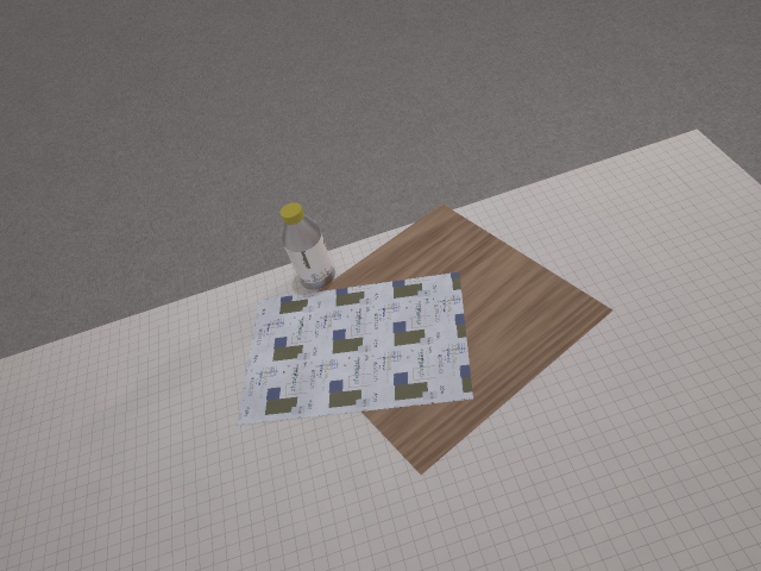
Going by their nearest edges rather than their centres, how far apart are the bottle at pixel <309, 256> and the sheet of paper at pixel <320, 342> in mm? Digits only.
5
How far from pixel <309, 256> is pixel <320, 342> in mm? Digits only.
120
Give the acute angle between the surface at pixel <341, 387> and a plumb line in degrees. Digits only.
90
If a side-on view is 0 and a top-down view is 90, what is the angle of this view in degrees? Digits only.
46
